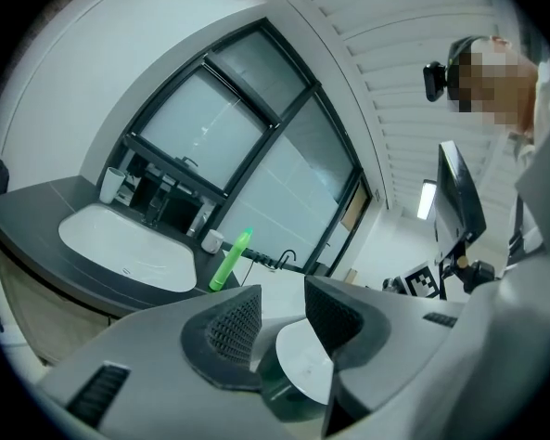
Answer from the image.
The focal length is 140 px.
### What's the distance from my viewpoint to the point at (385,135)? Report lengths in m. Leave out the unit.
1.48

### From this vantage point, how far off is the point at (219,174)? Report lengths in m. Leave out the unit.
1.09

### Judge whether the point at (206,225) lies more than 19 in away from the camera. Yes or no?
yes

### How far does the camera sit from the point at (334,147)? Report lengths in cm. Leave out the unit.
172

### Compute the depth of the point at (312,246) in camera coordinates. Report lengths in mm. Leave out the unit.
2116

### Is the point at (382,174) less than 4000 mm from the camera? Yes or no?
yes

